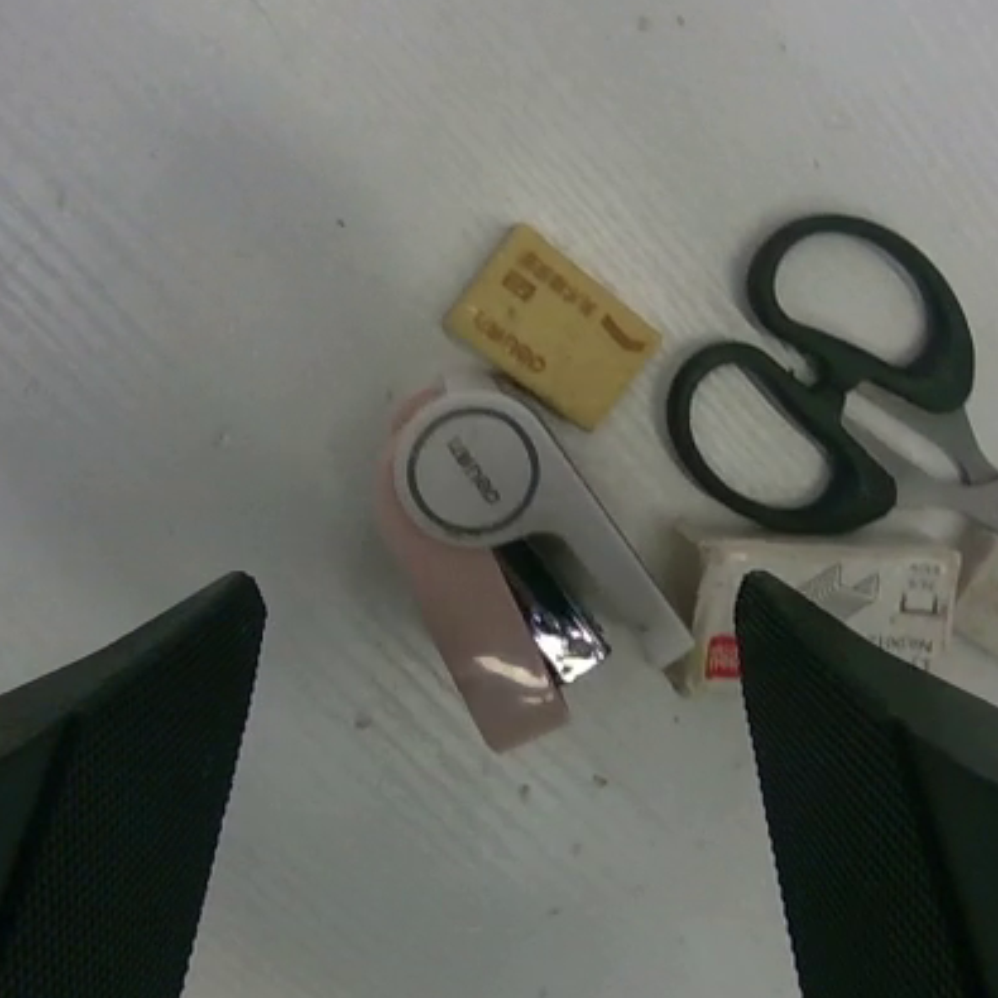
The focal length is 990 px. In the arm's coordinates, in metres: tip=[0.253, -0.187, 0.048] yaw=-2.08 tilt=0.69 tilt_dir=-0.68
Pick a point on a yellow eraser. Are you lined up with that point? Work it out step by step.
Yellow eraser: pixel (554, 327)
Where the gripper would land if it went straight down: (473, 615)
Offset right in the picture: about 0.015 m
Offset up in the picture: about 0.047 m
Picture right, in the arm's axes = (cos(yaw), sin(yaw)) = (cos(-2.08), sin(-2.08)) = (-0.487, -0.873)
Picture up, in the arm's axes = (-sin(yaw), cos(yaw)) = (0.873, -0.487)
Move = offset right * picture right + offset up * picture up = 0.015 * (-0.487, -0.873) + 0.047 * (0.873, -0.487) = (0.034, -0.036) m
Target = tip + move = (0.253, -0.187) + (0.034, -0.036) = (0.287, -0.223) m
Distance to move = sqrt(0.034^2 + (-0.036)^2) = 0.050 m
Lined up (within 0.02 m)? 0.050 >= 0.02, so no
